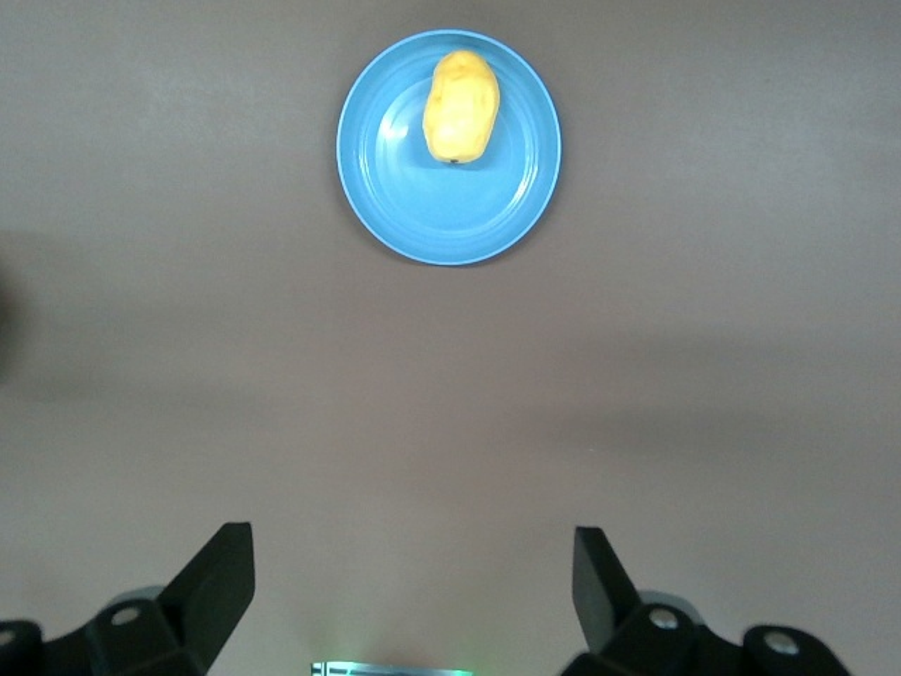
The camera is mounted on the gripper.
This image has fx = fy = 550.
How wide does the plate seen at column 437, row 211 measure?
0.20 meters
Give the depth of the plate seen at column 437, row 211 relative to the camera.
0.51 meters
